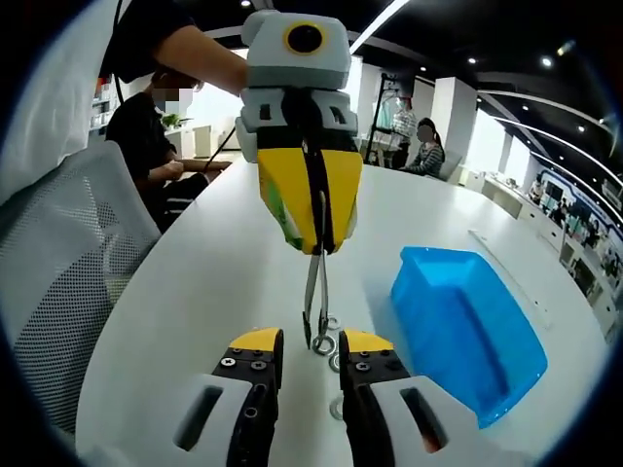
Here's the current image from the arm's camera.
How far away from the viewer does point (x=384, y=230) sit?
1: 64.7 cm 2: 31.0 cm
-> 2
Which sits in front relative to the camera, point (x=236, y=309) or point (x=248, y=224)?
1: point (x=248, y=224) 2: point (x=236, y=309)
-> 2
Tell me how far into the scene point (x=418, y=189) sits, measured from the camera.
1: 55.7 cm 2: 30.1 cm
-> 1
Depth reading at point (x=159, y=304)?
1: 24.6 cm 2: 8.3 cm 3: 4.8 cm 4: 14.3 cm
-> 4
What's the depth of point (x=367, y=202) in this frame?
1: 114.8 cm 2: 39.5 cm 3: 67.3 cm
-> 2
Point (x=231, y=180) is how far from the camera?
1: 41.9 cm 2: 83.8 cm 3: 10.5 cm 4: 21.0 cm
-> 1
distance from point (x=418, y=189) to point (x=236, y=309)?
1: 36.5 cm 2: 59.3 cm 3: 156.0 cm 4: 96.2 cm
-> 2
